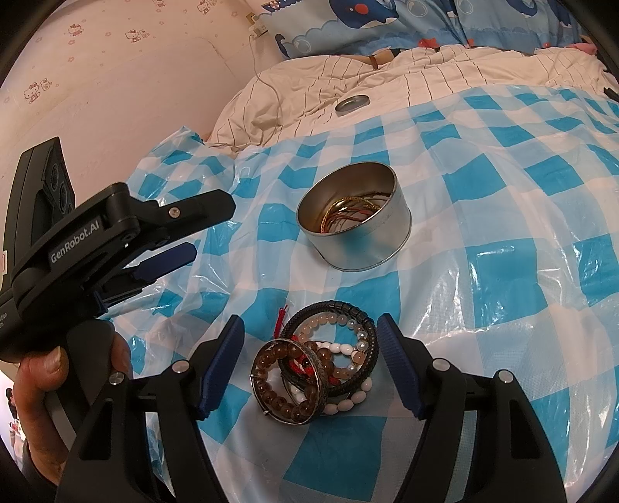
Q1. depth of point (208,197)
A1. 11.2 centimeters.

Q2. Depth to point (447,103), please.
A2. 30.3 centimeters.

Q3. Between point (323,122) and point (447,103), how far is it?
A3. 35.2 centimeters.

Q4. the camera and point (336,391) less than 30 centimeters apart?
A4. Yes.

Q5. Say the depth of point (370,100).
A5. 51.0 centimeters.

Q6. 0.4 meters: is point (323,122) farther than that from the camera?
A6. Yes.

